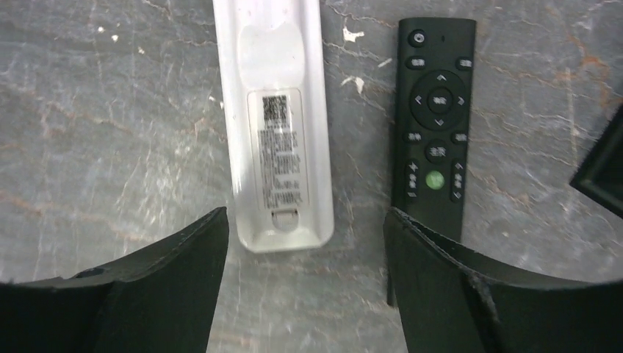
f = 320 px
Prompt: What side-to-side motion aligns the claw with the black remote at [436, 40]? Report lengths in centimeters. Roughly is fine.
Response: right: 6

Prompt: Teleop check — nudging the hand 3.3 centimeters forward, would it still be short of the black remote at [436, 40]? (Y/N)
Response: Y

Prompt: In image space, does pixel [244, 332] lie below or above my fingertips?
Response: below

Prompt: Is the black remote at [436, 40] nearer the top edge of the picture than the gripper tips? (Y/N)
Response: Y

